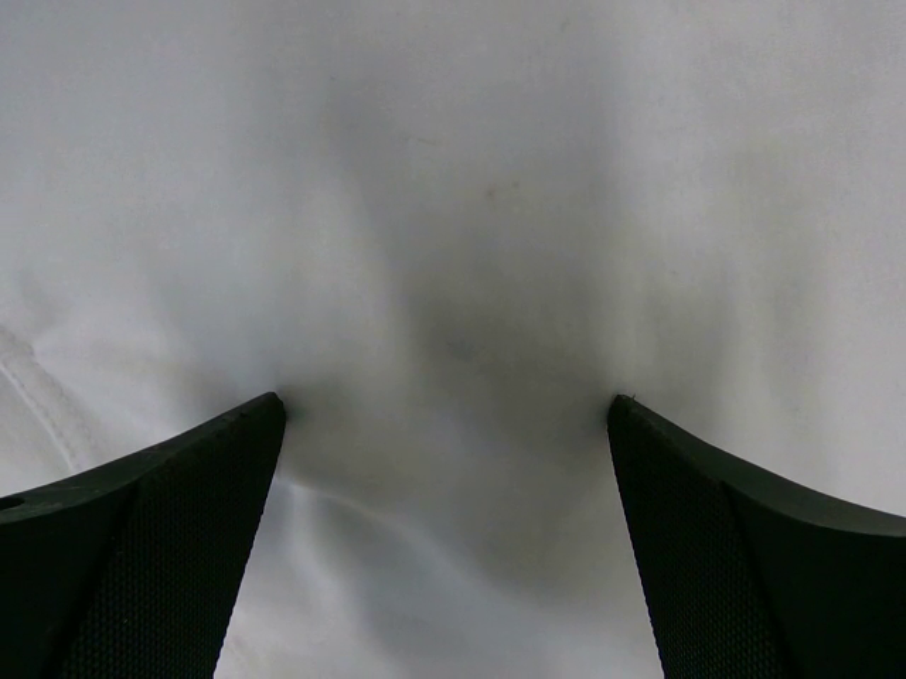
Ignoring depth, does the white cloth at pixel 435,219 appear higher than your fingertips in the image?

yes

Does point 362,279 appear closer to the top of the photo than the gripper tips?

yes

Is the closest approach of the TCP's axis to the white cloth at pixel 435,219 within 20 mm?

no

